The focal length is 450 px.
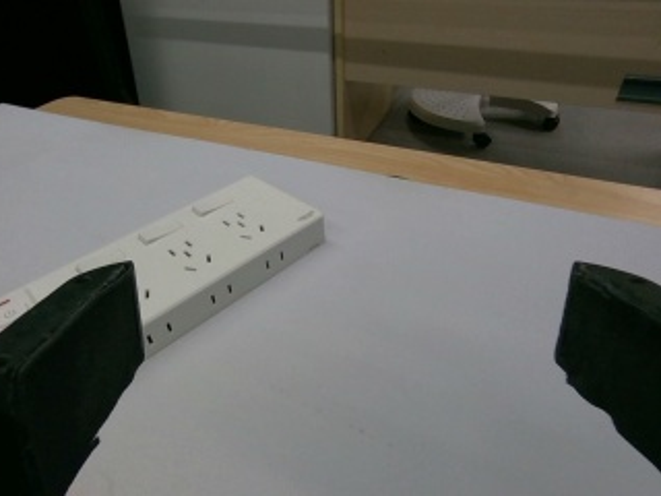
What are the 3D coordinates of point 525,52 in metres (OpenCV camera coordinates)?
(0.553, -0.555, 1.299)

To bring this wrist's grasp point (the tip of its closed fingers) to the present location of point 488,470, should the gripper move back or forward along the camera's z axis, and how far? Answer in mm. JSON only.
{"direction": "forward", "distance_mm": 89}

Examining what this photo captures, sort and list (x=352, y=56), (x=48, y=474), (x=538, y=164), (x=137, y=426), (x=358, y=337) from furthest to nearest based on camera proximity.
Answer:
1. (x=538, y=164)
2. (x=352, y=56)
3. (x=358, y=337)
4. (x=137, y=426)
5. (x=48, y=474)

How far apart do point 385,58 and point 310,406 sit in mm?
1403

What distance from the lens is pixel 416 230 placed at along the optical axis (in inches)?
13.48

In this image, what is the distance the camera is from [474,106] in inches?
73.10

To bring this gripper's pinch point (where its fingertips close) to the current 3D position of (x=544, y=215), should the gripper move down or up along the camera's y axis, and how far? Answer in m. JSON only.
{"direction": "up", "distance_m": 0.031}

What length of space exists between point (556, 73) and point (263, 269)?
1.319 meters

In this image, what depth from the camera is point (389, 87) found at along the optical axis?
1998 mm

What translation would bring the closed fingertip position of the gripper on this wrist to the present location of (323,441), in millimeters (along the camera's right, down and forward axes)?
(-6, 85, 100)

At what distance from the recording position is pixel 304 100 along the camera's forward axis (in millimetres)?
1594

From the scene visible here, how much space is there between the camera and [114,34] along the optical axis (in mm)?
1506

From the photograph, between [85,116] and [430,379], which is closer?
[430,379]

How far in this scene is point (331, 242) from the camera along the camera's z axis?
333mm

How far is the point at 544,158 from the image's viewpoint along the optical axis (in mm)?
1708

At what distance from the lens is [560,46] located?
4.131 ft

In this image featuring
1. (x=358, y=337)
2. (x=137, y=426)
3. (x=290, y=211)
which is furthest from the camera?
(x=290, y=211)

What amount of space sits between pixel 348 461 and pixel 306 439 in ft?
0.072

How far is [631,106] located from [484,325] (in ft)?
4.348

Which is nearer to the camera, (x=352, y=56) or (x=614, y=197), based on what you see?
(x=614, y=197)

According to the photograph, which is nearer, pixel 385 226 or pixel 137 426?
pixel 137 426

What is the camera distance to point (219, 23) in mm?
1521

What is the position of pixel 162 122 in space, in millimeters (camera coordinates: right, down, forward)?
(-219, -162, 571)

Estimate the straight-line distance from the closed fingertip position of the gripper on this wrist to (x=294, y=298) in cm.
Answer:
18.0

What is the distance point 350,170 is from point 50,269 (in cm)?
25.9

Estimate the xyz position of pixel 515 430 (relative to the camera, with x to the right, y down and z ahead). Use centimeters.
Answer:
(8.7, 8.7, 21.6)

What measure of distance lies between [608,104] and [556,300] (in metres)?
1.275
